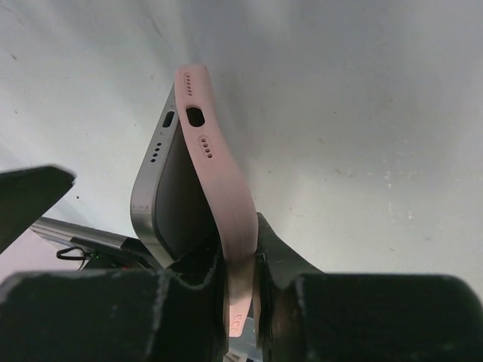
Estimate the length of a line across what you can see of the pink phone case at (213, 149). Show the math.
True size ≈ 9.7 cm
Endpoints: (194, 64), (249, 304)
Apparent size = √((249 - 194)² + (304 - 64)²) = 246 px
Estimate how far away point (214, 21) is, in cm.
11.8
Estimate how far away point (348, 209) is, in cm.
17.0
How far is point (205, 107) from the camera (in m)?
0.103
